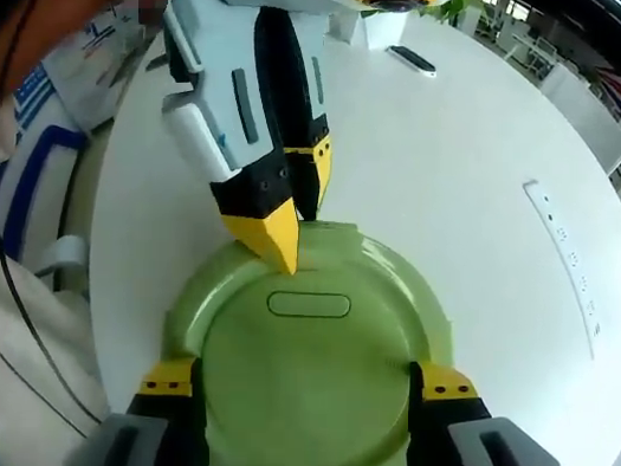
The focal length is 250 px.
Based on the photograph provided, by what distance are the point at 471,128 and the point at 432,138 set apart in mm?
99

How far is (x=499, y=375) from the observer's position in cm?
16.0

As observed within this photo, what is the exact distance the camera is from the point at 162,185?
0.26 metres

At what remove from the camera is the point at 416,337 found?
11.6 cm

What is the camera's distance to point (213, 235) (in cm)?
22.6

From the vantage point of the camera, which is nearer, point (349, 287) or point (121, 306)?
point (349, 287)

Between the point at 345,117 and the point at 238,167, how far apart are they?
0.882 ft

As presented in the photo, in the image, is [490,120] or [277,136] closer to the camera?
[277,136]

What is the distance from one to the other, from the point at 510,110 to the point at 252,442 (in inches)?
25.38

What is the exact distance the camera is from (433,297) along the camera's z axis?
0.405 feet

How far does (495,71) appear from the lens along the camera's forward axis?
1.519ft

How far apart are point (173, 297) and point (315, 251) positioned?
0.15 metres

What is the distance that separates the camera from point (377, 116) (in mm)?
305

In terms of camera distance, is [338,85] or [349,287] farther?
[338,85]

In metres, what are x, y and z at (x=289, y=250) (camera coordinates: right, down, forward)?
(-0.010, 0.008, 0.115)

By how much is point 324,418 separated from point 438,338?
73 millimetres

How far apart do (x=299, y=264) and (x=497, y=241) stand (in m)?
0.23

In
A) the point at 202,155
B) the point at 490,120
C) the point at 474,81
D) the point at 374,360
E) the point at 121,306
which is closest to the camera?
the point at 202,155

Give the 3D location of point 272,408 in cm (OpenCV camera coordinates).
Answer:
(-2.0, 8.8, 10.3)

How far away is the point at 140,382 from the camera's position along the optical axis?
160 millimetres

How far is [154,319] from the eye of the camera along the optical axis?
0.19 meters

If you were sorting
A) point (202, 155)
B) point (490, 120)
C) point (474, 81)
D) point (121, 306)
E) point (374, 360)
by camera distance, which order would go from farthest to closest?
point (474, 81) → point (490, 120) → point (121, 306) → point (374, 360) → point (202, 155)

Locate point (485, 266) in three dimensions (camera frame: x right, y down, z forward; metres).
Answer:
(0.179, 0.032, 0.211)
